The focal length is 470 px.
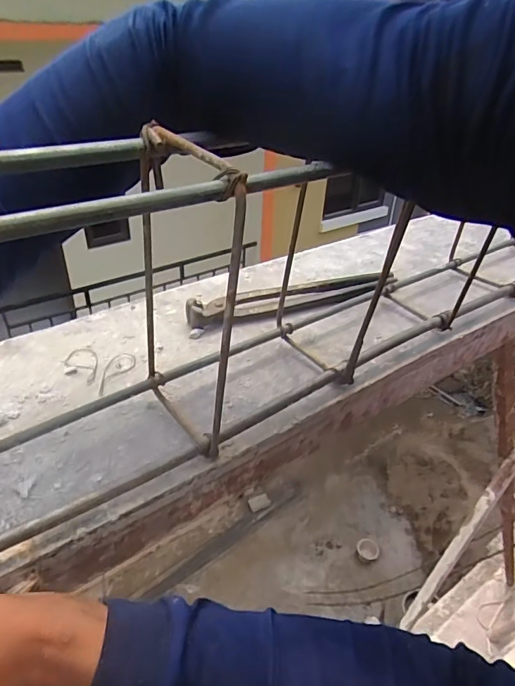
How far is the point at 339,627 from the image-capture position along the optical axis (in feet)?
0.968

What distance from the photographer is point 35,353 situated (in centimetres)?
41.8

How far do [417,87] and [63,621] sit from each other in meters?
0.306

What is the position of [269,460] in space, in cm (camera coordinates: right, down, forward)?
(0.9, 9.1, 36.3)

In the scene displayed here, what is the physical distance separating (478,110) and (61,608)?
1.005 ft

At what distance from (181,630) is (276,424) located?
151 millimetres

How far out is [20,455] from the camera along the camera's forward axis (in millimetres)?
321

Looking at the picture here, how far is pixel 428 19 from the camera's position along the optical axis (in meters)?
0.225

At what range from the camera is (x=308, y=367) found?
1.372 ft

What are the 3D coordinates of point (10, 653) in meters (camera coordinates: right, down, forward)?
(-0.111, 0.139, 0.210)

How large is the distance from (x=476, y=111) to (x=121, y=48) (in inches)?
7.16

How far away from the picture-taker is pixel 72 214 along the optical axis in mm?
170

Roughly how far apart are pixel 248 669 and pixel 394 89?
0.304 meters

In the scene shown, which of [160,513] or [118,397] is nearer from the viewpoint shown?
[160,513]

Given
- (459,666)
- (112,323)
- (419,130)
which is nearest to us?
(419,130)

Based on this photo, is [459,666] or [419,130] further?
[459,666]

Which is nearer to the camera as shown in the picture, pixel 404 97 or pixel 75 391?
pixel 404 97

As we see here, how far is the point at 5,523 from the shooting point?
0.282 metres

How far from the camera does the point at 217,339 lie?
0.447 meters

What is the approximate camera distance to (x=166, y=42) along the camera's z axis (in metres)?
0.256

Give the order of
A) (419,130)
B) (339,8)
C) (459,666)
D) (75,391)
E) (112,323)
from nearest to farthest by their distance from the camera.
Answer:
(419,130), (339,8), (459,666), (75,391), (112,323)

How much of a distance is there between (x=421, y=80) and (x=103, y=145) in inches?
6.12

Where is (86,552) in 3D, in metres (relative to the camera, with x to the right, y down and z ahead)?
(-0.106, 0.130, 0.289)
